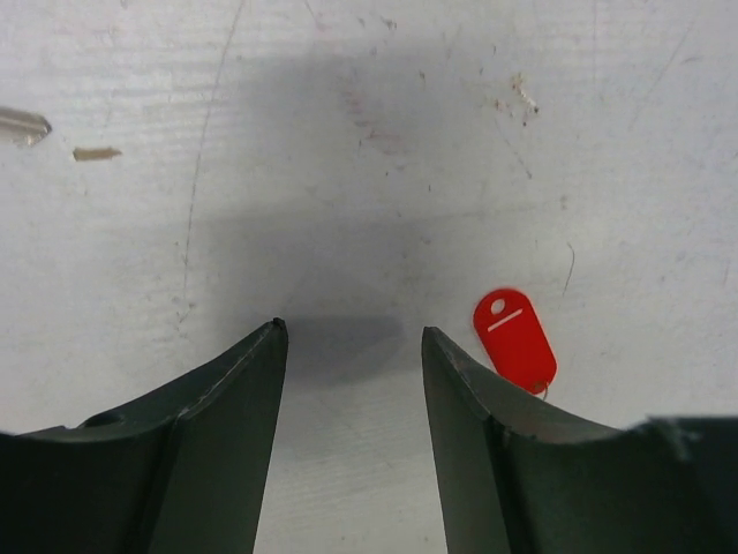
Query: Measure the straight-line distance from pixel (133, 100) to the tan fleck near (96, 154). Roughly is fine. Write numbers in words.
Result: Nineteen millimetres
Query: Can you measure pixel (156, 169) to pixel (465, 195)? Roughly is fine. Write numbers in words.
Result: Ninety-six millimetres
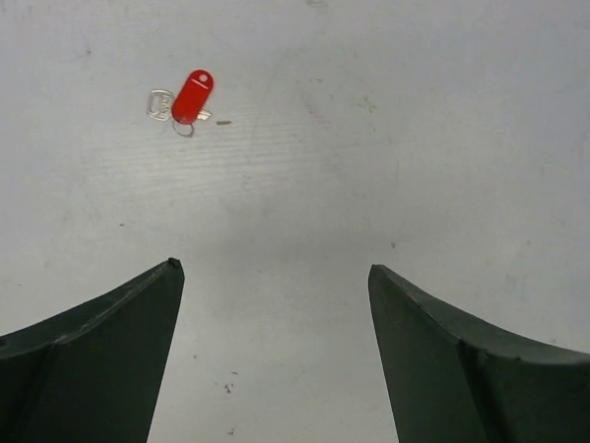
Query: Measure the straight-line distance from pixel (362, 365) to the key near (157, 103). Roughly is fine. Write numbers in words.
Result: Two hundred ninety-seven millimetres
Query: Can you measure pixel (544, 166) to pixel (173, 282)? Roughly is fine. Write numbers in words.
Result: Three hundred sixty-two millimetres
